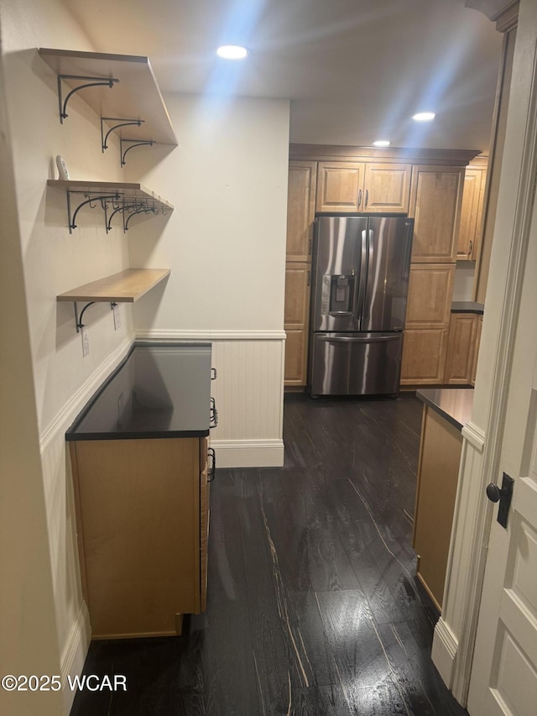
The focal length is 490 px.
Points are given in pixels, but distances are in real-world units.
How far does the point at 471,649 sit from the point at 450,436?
0.73 metres

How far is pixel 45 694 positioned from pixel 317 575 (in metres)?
1.22

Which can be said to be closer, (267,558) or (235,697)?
(235,697)

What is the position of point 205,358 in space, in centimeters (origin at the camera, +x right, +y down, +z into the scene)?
(-37, 0, 290)

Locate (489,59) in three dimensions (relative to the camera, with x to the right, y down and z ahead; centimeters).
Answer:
(102, -137, 224)

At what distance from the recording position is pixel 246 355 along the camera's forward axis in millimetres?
3283

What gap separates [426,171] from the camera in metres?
4.67

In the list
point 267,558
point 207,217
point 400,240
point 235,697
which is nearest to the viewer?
point 235,697

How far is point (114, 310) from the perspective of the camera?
2568 mm

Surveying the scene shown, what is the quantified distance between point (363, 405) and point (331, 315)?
95 cm

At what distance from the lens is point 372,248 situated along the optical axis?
453cm

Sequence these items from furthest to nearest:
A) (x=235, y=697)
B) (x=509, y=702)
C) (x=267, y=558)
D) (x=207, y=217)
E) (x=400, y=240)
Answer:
1. (x=400, y=240)
2. (x=207, y=217)
3. (x=267, y=558)
4. (x=235, y=697)
5. (x=509, y=702)

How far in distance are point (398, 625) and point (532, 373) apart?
131 cm

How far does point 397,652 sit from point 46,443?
1522 mm

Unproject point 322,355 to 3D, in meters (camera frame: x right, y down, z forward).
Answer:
(0.53, -0.02, 4.77)

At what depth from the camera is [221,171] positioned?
3.04 meters

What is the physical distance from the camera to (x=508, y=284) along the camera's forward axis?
4.54 feet

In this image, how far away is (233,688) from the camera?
1.73m

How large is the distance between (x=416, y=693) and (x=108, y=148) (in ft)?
9.06

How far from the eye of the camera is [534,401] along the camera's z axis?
4.24ft

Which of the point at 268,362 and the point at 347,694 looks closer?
the point at 347,694

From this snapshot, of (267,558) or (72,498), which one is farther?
(267,558)

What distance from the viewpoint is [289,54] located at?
87.8 inches
